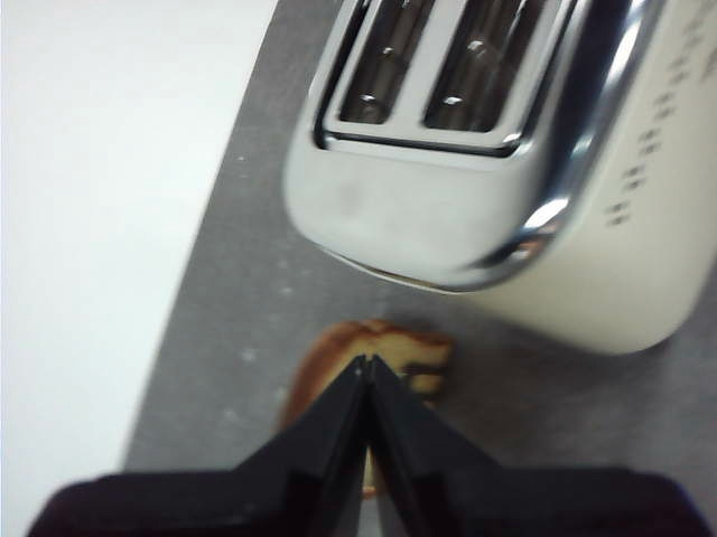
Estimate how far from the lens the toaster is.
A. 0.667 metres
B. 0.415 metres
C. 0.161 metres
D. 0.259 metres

C. 0.161 metres

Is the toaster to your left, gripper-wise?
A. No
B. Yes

A. No

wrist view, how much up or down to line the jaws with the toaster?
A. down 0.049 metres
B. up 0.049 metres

B. up 0.049 metres

